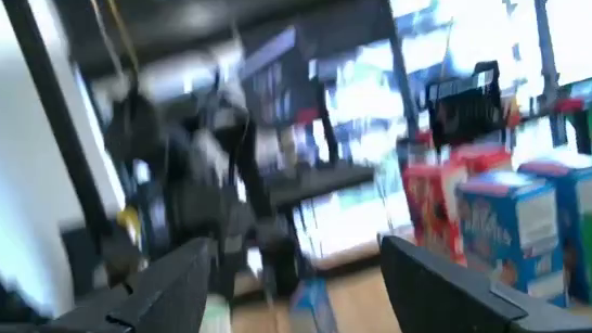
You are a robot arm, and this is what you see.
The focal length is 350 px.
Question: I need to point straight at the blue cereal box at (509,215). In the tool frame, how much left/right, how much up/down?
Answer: right by 7.7 inches, then down by 2.7 inches

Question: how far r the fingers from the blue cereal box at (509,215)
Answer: approximately 10.7 inches

